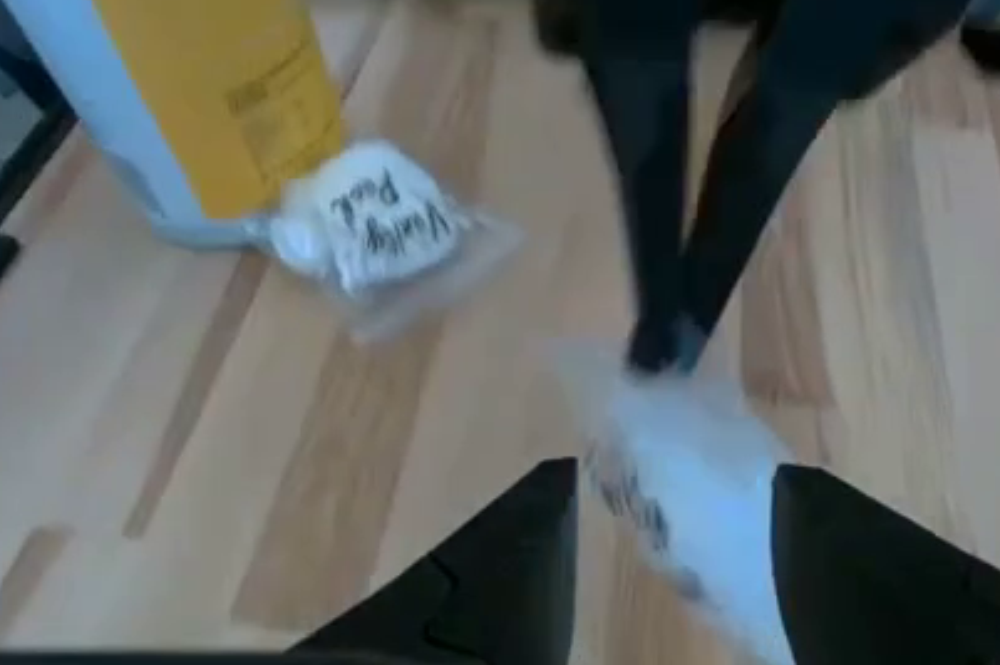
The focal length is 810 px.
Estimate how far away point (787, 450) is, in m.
0.323
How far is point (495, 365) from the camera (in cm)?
34.7
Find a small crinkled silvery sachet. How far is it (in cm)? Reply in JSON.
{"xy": [368, 232], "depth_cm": 35.2}
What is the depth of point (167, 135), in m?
0.329
